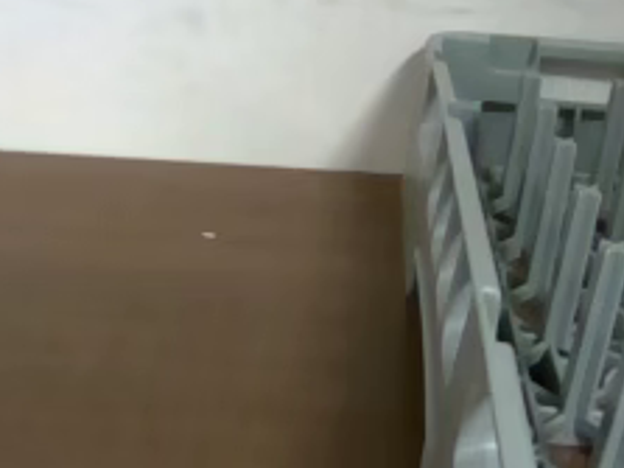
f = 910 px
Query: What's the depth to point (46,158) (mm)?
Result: 619 mm
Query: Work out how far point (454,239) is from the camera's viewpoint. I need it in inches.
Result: 13.3 in
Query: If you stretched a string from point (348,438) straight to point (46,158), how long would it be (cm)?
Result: 33.9 cm
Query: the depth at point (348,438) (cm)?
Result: 37.9 cm
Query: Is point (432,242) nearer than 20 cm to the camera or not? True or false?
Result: false
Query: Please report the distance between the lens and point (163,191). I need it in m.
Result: 0.584 m
